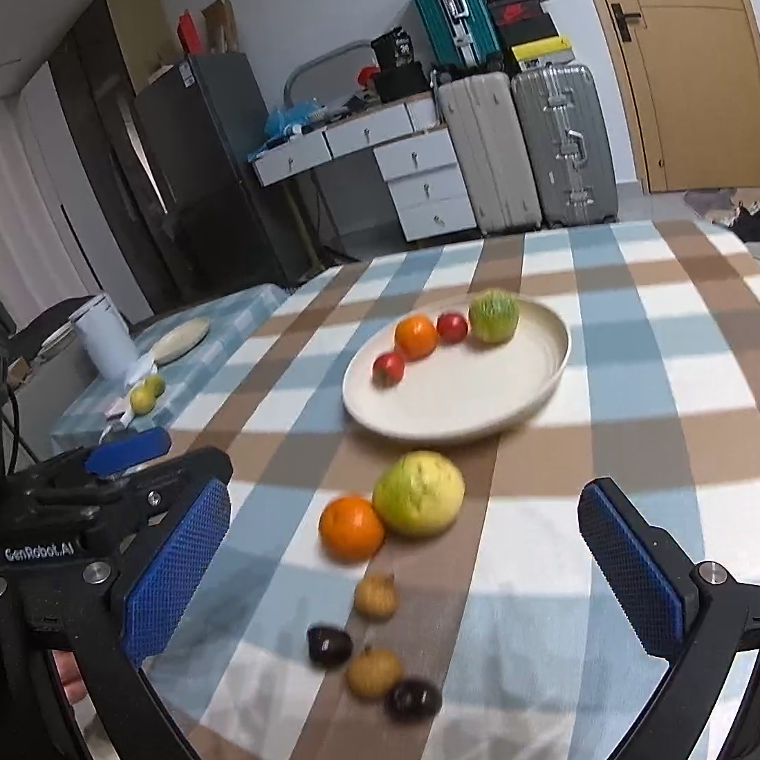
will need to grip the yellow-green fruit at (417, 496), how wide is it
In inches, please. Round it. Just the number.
2

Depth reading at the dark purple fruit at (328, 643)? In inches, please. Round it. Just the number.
7

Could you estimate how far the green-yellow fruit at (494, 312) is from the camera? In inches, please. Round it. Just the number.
14

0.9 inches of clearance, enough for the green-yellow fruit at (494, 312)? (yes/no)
No

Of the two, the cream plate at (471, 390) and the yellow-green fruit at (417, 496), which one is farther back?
cream plate

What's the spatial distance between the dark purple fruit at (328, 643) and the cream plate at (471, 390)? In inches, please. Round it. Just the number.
9

